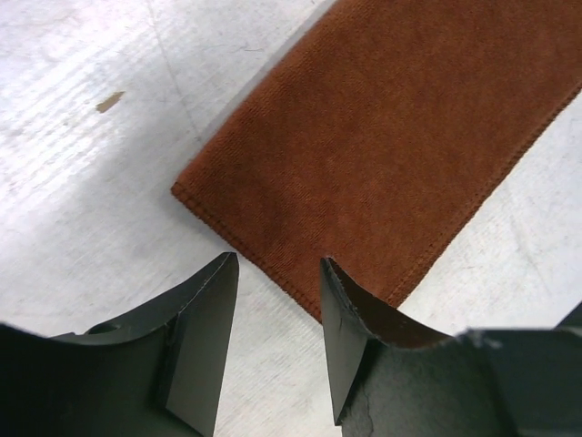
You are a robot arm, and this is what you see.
Query: Estimate the camera's range to the point at (374, 225). In inches, please.
Result: 7.9
Query: Tell me how far into the scene the point at (26, 173) sits, measured from the camera. In inches, please.
Result: 5.5
Query: What's the z-distance of the point at (552, 292) from the camera in inches?
Result: 11.5
Query: How far is the point at (517, 38) beyond the point at (15, 58) as seen from the camera in inches?
Result: 2.7
